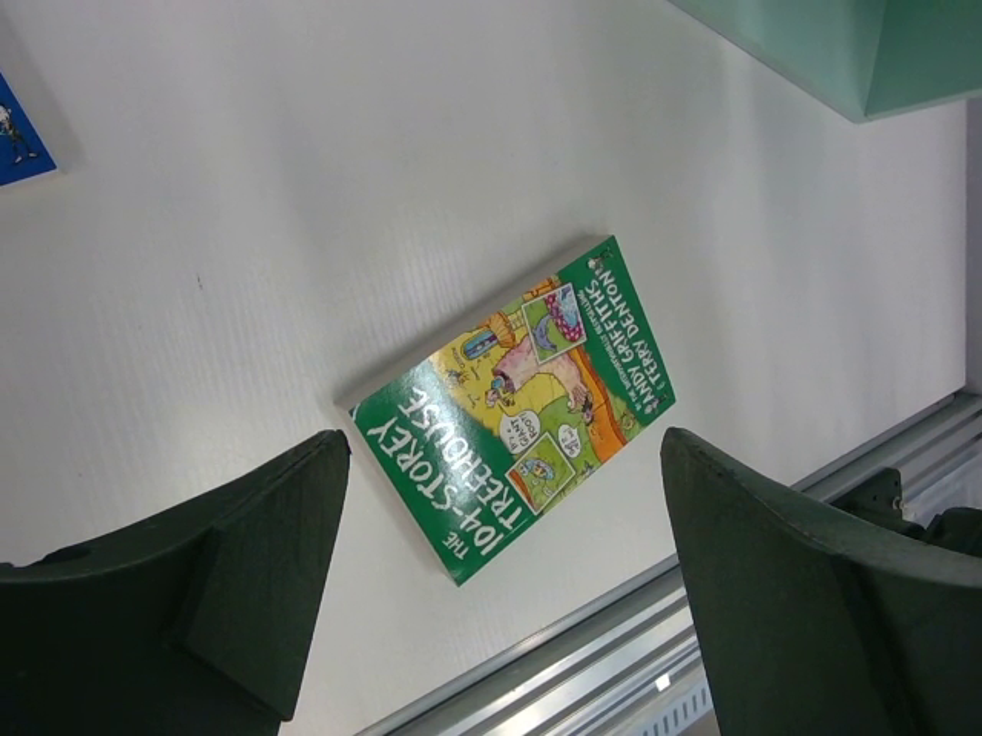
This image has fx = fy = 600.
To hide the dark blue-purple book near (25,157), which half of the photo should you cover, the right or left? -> left
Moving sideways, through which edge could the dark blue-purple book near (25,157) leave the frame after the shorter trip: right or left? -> left
